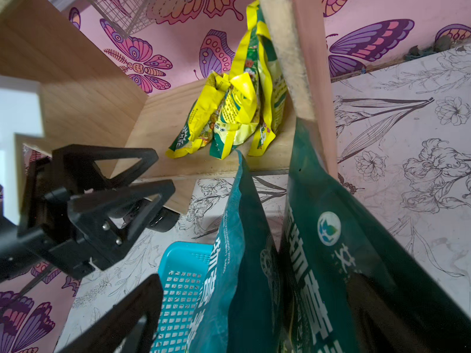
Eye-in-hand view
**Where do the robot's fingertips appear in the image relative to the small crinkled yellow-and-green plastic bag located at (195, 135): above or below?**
Below.

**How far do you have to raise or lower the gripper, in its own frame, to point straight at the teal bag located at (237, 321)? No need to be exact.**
4 centimeters down.

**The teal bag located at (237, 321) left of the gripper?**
Yes.

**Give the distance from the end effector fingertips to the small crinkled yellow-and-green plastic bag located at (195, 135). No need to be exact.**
17 centimeters.

